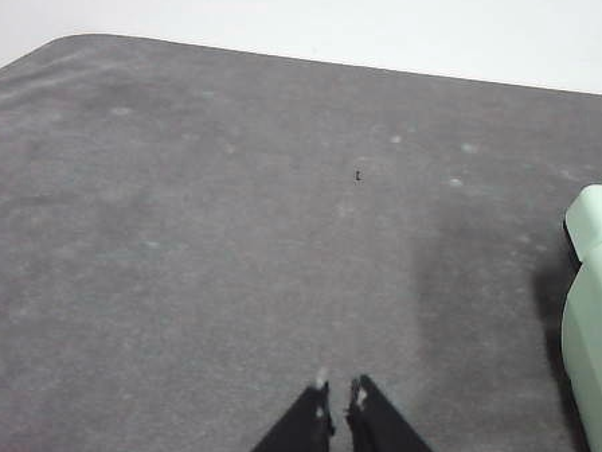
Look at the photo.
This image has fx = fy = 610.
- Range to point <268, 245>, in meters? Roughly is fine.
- Maybe 0.37 meters.
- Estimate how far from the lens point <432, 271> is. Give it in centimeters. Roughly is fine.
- That's 36 centimeters.
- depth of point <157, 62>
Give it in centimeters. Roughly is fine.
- That's 65 centimeters.
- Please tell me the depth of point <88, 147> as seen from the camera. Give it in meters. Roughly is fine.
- Its depth is about 0.47 meters.
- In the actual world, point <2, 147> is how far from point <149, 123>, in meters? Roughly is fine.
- Roughly 0.11 meters.
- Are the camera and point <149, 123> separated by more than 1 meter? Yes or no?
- No
